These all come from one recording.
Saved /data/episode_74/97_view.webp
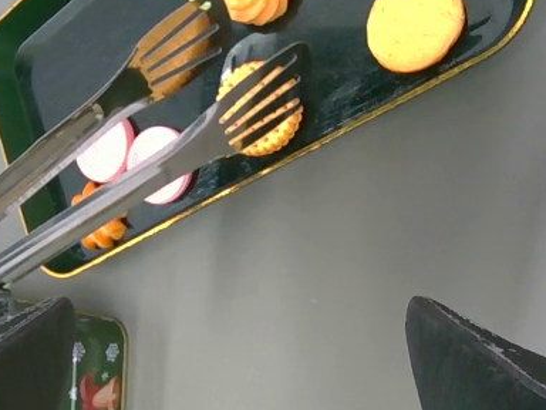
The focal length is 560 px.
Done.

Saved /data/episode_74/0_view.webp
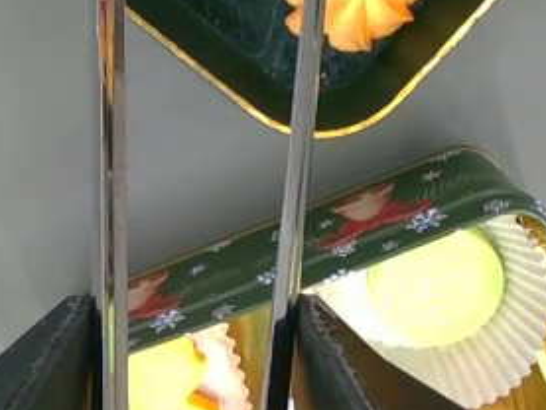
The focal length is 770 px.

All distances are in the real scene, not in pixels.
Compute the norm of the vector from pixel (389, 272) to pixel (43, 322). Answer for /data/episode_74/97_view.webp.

181 millimetres

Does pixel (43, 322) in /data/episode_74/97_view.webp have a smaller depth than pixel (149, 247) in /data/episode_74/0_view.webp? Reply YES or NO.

YES

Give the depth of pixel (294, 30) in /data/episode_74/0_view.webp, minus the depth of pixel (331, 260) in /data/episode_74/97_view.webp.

-41 millimetres

